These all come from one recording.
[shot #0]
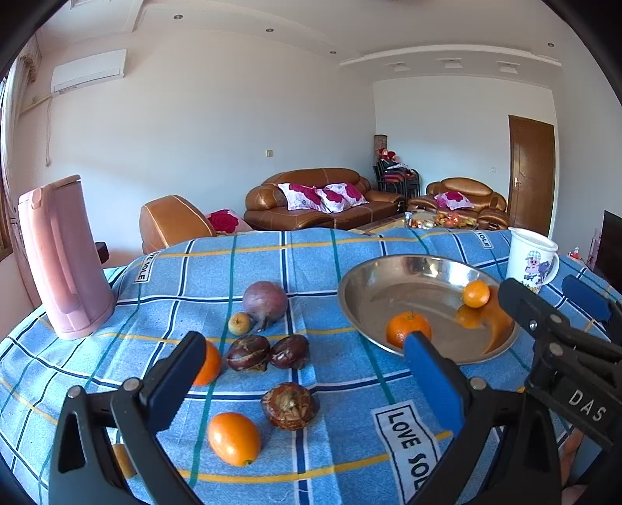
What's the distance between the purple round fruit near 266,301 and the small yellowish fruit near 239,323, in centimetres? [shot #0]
About 3.9 centimetres
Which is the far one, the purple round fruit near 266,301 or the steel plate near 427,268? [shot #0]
The steel plate
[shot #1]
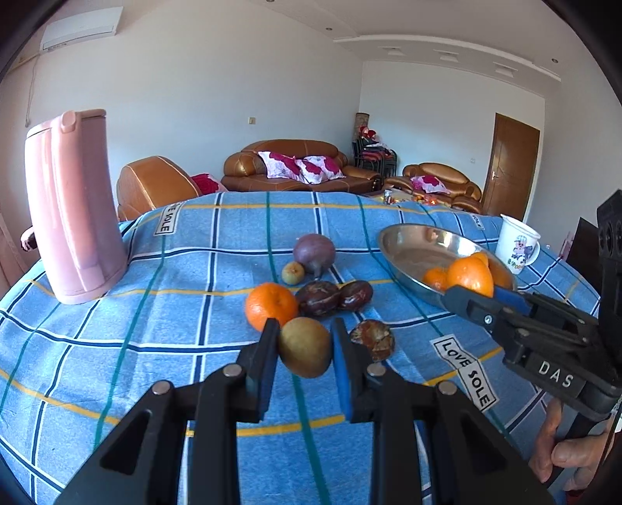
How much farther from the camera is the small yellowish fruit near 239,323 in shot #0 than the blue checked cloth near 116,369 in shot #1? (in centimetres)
10.9 centimetres
